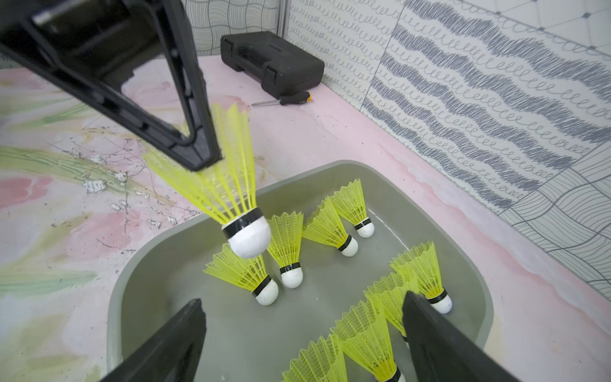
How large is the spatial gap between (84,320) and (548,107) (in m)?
0.696

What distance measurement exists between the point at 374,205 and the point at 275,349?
0.240 meters

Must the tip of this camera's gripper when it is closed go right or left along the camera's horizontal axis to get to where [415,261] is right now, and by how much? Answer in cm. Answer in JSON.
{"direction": "right", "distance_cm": 14.0}

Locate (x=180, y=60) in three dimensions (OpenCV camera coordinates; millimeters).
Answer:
(-55, -53, 97)

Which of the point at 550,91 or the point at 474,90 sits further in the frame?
the point at 474,90

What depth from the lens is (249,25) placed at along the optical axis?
0.682 m

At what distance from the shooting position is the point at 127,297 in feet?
0.572

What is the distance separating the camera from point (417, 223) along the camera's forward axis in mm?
314

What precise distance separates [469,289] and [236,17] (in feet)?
2.672

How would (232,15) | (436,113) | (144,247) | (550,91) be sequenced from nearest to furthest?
(144,247) → (550,91) → (436,113) → (232,15)

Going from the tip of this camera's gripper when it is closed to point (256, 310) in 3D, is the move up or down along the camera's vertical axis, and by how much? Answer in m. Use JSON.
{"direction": "down", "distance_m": 0.078}

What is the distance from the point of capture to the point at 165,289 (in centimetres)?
22.5

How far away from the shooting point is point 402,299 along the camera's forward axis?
9.07 inches

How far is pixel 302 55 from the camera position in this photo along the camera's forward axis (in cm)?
59.1

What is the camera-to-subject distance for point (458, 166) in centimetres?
49.7

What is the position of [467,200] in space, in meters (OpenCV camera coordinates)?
(0.352, 0.026, 0.455)

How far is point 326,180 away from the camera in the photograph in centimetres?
33.9

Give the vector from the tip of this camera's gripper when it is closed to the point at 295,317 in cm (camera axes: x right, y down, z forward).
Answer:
(-0.9, 8.8, 14.7)

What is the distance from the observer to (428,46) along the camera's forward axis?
0.461 metres

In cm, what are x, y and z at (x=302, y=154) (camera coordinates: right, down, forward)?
(0.0, -6.1, 43.1)

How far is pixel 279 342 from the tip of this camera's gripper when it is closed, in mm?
167

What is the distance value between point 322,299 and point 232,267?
11.7 cm

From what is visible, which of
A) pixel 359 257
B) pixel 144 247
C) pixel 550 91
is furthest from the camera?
pixel 550 91

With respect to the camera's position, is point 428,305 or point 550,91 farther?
point 550,91

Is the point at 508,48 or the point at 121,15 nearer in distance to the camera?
the point at 121,15

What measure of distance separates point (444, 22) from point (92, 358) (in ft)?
2.281

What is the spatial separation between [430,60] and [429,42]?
0.109 feet
